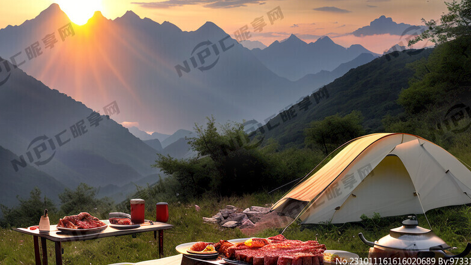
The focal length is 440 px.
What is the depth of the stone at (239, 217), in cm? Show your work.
Opposite edges: (228, 218), (247, 217)
Real size ≈ 42.5 cm
Size in pixels = sqrt((247 - 228)^2 + (218 - 217)^2) = 19 px
Depth = focal length * real size / size in pixels = 440 * 42.5 / 19 = 984.2 cm
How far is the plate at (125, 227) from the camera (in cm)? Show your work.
Opposite edges: (109, 225), (140, 226)
Real size ≈ 30.7 cm
Size in pixels = sqrt((140 - 109)^2 + (226 - 225)^2) = 31 px
Depth = focal length * real size / size in pixels = 440 * 30.7 / 31 = 435.7 cm
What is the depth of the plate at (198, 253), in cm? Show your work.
Opposite edges: (176, 250), (216, 250)
Real size ≈ 30.8 cm
Size in pixels = 216 - 176 = 40 px
Depth = focal length * real size / size in pixels = 440 * 30.8 / 40 = 338.8 cm
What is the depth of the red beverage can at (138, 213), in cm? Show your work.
Opposite edges: (137, 198), (137, 224)
Real size ≈ 27.2 cm
Size in pixels = 224 - 198 = 26 px
Depth = focal length * real size / size in pixels = 440 * 27.2 / 26 = 460.3 cm
